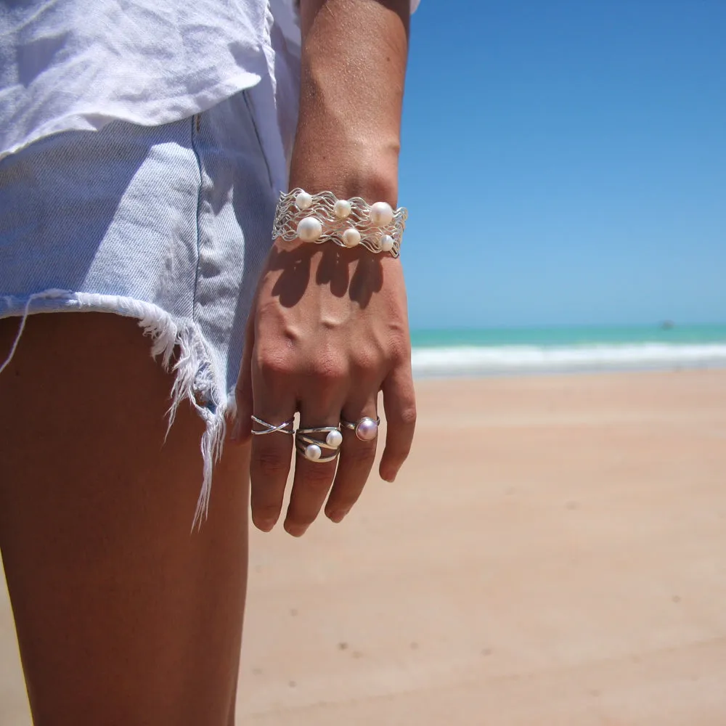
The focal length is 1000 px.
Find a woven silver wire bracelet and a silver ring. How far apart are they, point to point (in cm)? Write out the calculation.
Woven silver wire bracelet: pixel (339, 221), depth ≈ 48.3 cm
Silver ring: pixel (319, 443), depth ≈ 46.3 cm
Offset in the image plane ≈ 10.6 cm
Depth offset = 48.3 - 46.3 = 2.0 cm
Total distance = √(offset in the image plane² + depth offset²) = √(10.6² + 2.0²) = 10.8 cm
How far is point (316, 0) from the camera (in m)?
0.515
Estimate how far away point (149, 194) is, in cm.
48.1
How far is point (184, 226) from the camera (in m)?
0.494
